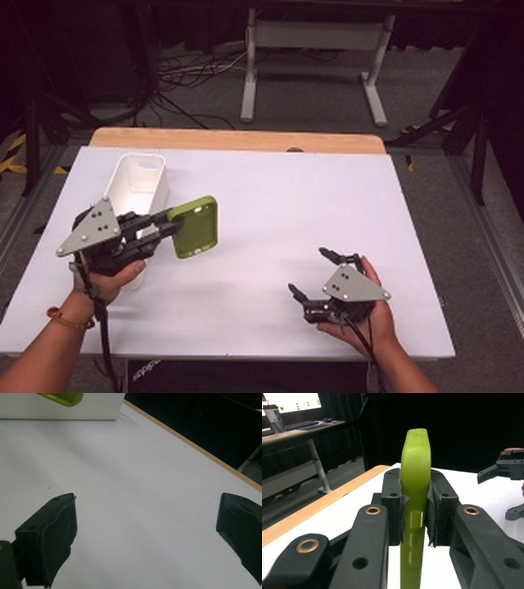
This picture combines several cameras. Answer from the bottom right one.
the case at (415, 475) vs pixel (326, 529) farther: pixel (326, 529)
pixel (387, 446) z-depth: 1.55 meters
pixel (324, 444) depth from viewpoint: 2.27 meters
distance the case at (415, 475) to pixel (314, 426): 1.49 meters
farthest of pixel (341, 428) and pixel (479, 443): pixel (341, 428)
